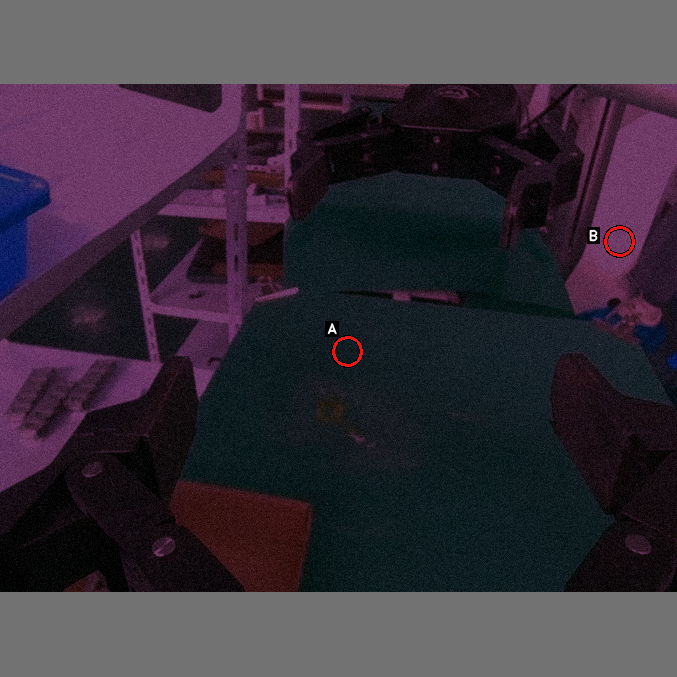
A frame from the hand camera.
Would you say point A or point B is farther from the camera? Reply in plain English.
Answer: Point B sits farther back.
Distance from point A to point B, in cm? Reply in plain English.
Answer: Roughly 166.9 centimetres.
